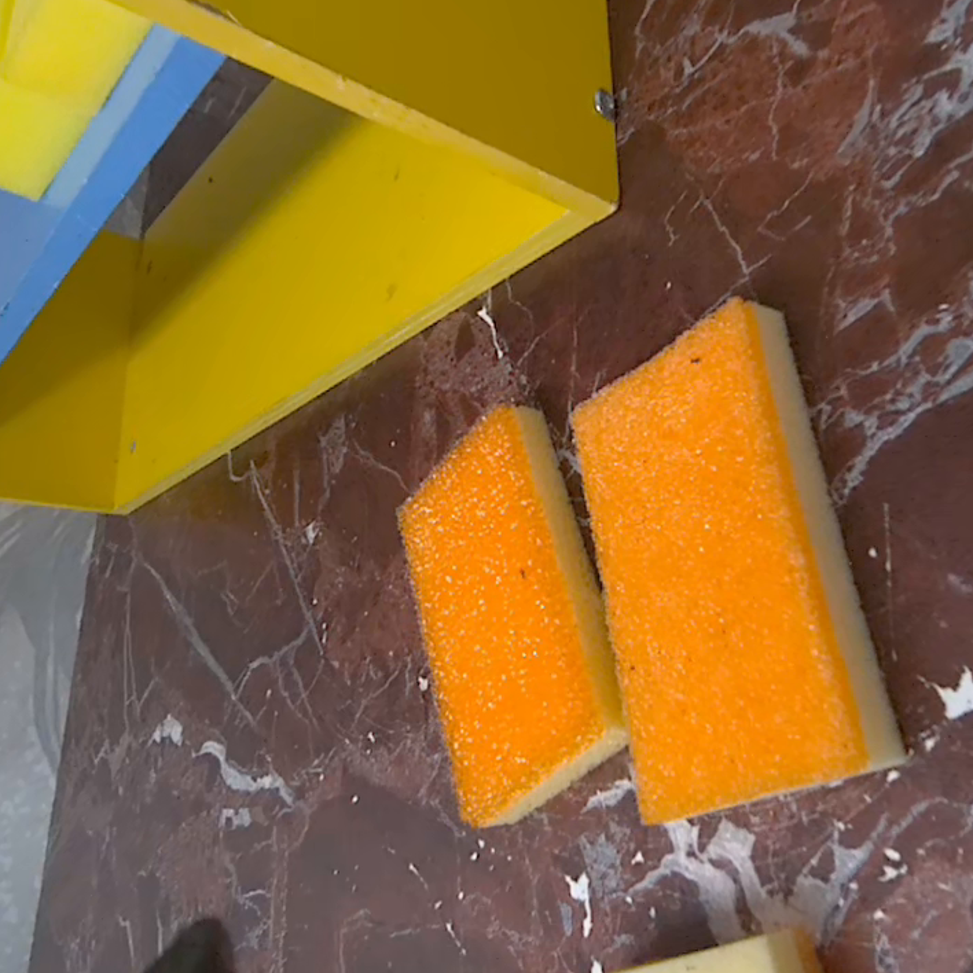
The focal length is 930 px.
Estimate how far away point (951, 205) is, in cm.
22.9
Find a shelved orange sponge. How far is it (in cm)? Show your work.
Position in the image: (755, 702)
Edges: (655, 356), (775, 793)
Apparent size = sqrt((775 - 655)^2 + (793 - 356)^2) = 453 px
Real size: about 11.3 cm
Distance = focal length * real size / apparent size = 930 * 11.3 / 453 = 23.2 cm
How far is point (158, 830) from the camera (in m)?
0.538
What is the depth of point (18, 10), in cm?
26.5
